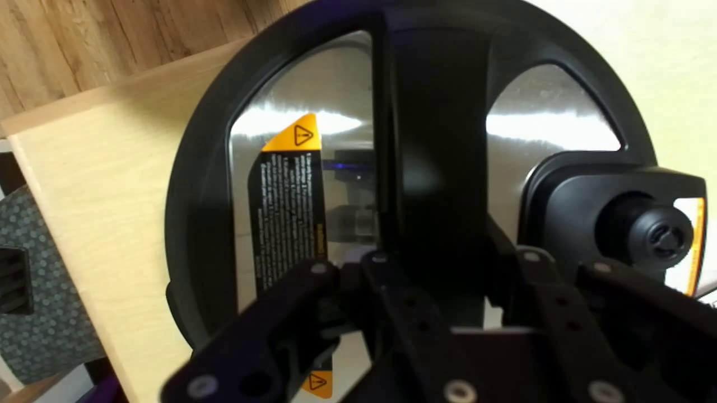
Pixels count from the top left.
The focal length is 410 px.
Q: Estimate the distance that separates the lid @ [437, 168] and pixel [153, 195]. Measure in mm.
A: About 477 mm
Q: how far pixel [273, 71] from pixel [131, 68]
Measure in mm.
A: About 1259 mm
Q: Compute the depth of the lid @ [437, 168] in camera coordinates. Measure in mm.
A: About 137 mm
Q: Estimate the true distance between pixel [85, 240] and pixel [572, 22]. Measure in mm.
A: About 654 mm
Q: For this image, determine the depth of pixel [153, 195]. Measure in mm.
A: About 518 mm
Q: From this vantage point, how far off is pixel [85, 240] in mm?
A: About 531 mm
Q: how far away is pixel [273, 71] from the camera in this shot
Measure in mm.
A: About 173 mm
